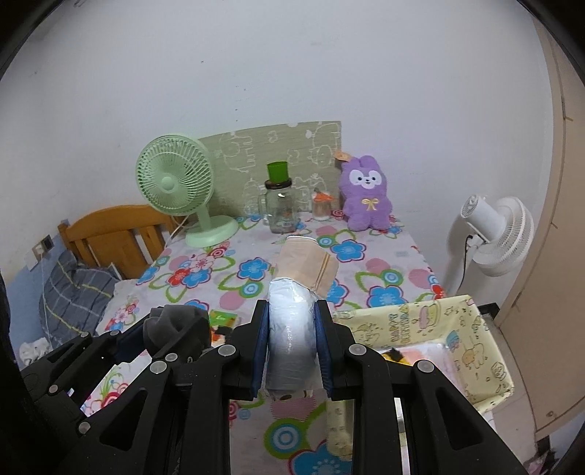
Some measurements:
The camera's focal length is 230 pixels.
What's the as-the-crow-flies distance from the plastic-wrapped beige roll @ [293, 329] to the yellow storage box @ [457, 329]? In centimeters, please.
Best guess: 27.2 centimeters.
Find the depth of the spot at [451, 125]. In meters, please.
Approximately 0.507 meters.
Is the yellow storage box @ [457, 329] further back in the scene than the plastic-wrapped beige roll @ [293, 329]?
Yes.
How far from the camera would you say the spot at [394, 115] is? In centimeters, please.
52.9 centimeters or so.
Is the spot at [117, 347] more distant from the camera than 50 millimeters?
Yes.
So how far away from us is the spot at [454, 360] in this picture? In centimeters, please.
Somewhere near 22.4 centimeters.
